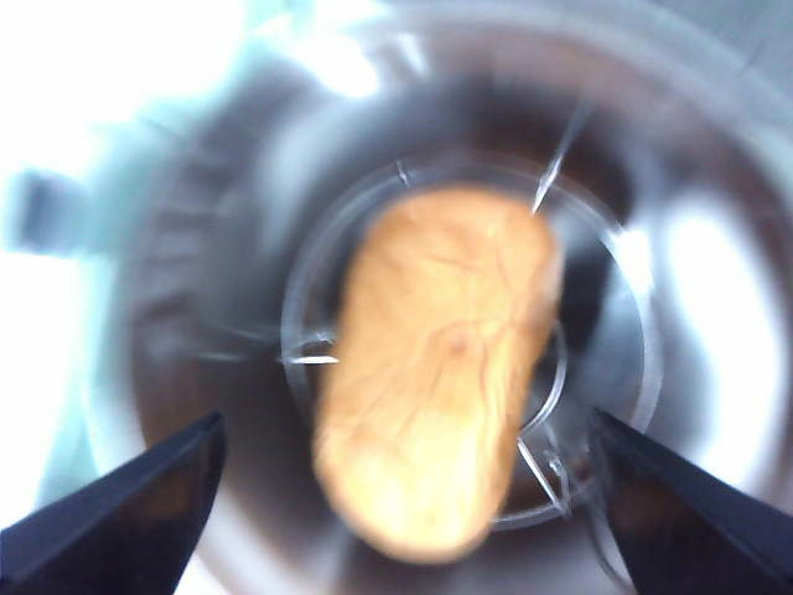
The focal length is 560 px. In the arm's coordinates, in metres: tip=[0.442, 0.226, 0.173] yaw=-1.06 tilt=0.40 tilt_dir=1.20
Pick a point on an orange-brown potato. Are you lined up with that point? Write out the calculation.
Orange-brown potato: pixel (434, 384)
Going straight down, the gripper lands at: (426, 411)
Error right in the picture ≈ 0.002 m
Error up in the picture ≈ 0.006 m
Picture right, in the arm's axes = (cos(yaw), sin(yaw)) = (cos(-1.06), sin(-1.06)) = (0.489, -0.872)
Picture up, in the arm's axes = (-sin(yaw), cos(yaw)) = (0.872, 0.489)
Move = error right × picture right + error up × picture up = 0.002 × (0.489, -0.872) + 0.006 × (0.872, 0.489) = (0.006, 0.001) m
New position = tip + move = (0.442, 0.226) + (0.006, 0.001) = (0.448, 0.227) m
Length of the move = √(0.006² + 0.001²) = 0.006 m
Lined up (within 0.02 m)? 0.006 < 0.02, so yes
